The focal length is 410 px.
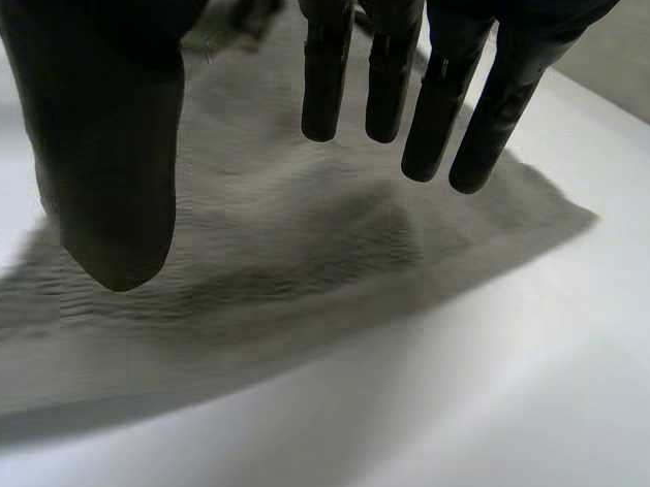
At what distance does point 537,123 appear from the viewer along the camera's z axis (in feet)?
1.604

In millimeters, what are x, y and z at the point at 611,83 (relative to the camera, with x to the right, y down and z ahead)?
(455, -256, 645)

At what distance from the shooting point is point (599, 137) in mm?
514

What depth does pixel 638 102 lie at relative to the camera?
2.047ft

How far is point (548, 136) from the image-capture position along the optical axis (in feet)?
1.535

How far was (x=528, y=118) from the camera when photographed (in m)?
0.491

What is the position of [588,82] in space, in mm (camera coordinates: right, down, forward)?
(434, -267, 668)

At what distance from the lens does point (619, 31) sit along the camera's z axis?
62.2 centimetres

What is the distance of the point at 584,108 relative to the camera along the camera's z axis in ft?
1.933

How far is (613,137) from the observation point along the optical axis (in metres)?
0.528

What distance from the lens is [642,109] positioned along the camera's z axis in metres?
0.622
